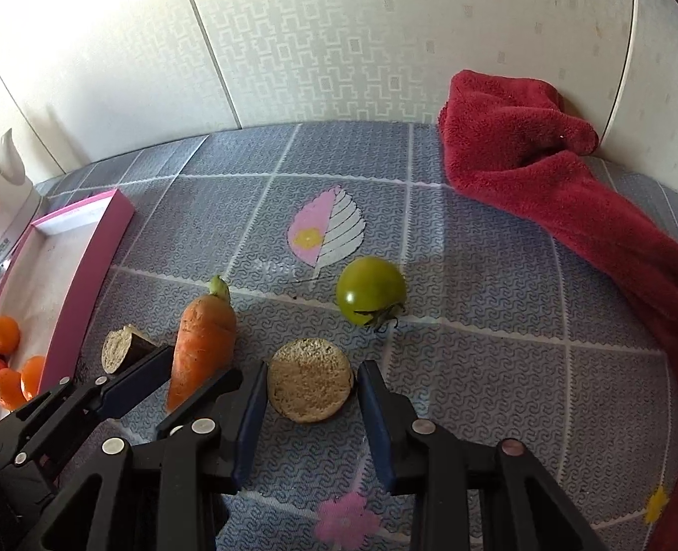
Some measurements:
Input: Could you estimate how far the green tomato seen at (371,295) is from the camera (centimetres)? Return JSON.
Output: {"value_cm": 13.3}
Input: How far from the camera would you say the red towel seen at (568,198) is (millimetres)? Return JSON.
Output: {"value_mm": 140}
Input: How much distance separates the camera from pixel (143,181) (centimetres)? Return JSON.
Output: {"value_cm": 26.0}
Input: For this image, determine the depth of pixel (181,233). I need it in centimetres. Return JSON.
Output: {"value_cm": 20.9}
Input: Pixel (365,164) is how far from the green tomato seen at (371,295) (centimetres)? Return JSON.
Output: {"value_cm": 13.0}
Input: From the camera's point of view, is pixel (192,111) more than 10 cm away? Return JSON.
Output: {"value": true}
